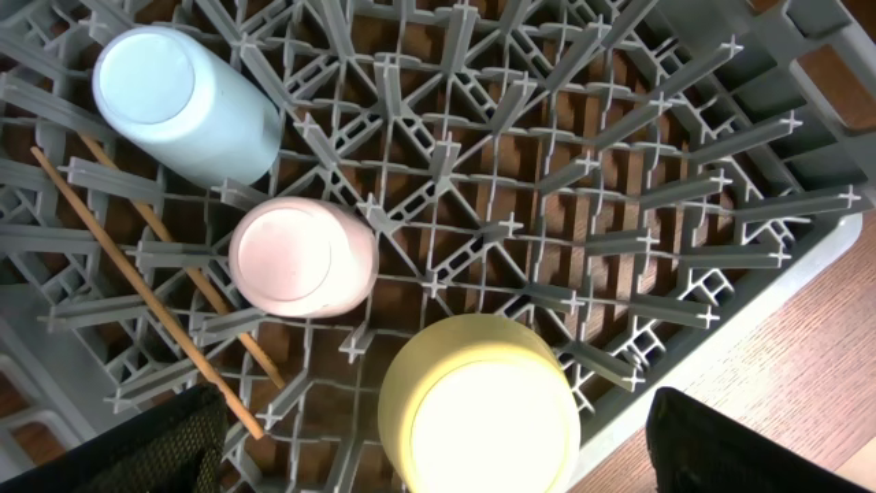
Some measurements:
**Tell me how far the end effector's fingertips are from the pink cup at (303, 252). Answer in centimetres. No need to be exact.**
13 centimetres

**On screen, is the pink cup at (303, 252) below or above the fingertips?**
above

